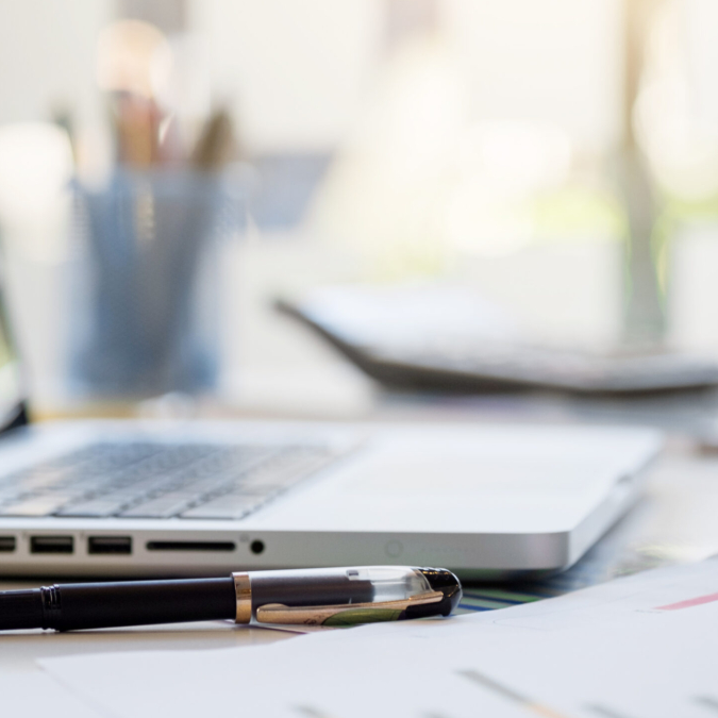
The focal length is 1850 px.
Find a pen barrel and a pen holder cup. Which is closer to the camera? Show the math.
Pen barrel: at (87, 607), depth ≈ 42.3 cm
Pen holder cup: at (149, 283), depth ≈ 89.6 cm
Comparison: 42.3 < 89.6
Closer: pen barrel
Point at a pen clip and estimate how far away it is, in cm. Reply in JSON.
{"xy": [341, 611], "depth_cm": 42.4}
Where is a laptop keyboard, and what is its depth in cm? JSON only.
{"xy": [142, 484], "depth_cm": 53.0}
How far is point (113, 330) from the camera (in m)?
0.905
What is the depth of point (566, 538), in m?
0.458
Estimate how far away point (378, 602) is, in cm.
42.8
